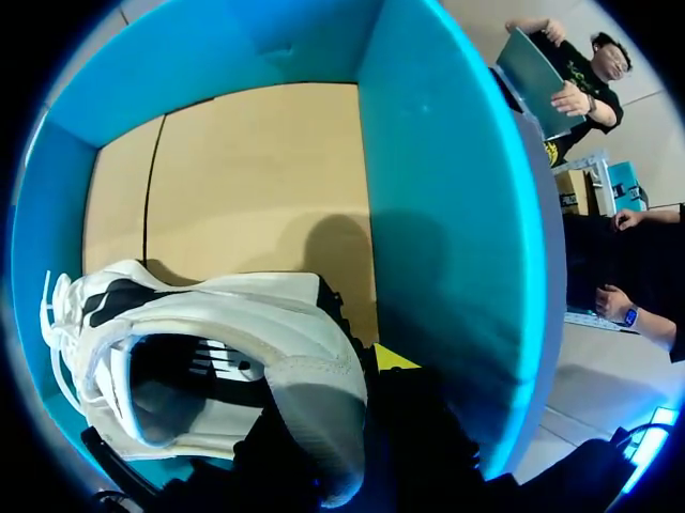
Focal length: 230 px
Taking pixel (x=477, y=87) as the reference, pixel (x=432, y=307) is farther away by 5 cm.
Along the camera's viewing axis, pixel (x=477, y=244) is 6 cm out.
Of the pair pixel (x=192, y=196) and pixel (x=230, y=339), the one farther out is pixel (x=192, y=196).
